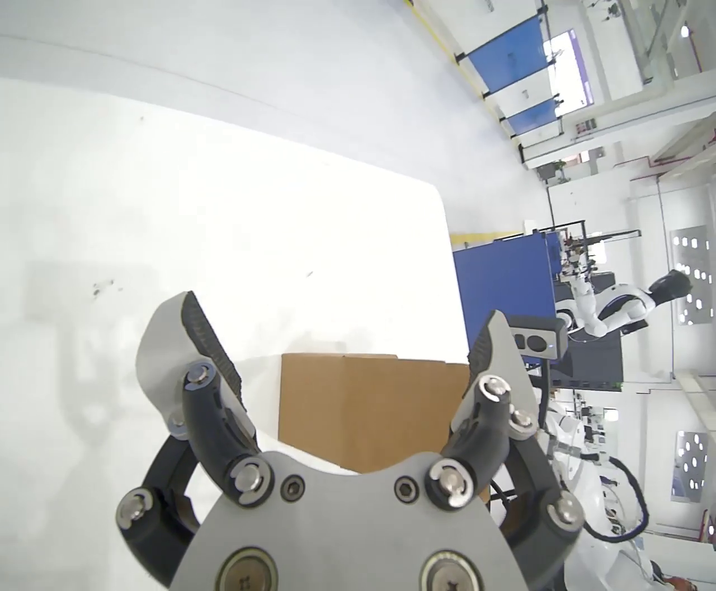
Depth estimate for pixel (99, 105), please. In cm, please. About 16.6 centimetres from the camera.
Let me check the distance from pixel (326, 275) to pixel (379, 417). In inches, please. Around 7.3 inches, point to point.
